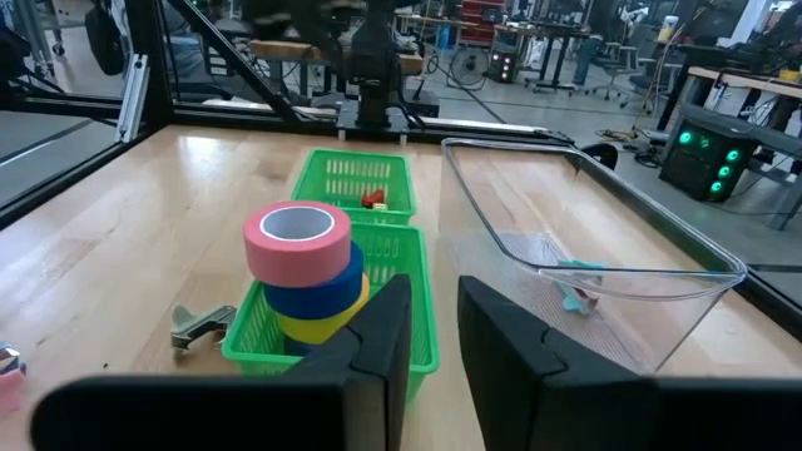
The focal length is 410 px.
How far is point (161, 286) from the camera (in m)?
0.324
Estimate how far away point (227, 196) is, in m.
0.473
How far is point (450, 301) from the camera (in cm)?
34.8
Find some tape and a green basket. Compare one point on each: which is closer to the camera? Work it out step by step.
Tape: at (296, 232), depth ≈ 23.6 cm
Green basket: at (343, 174), depth ≈ 48.4 cm
Depths: 23.6 < 48.4
Answer: tape
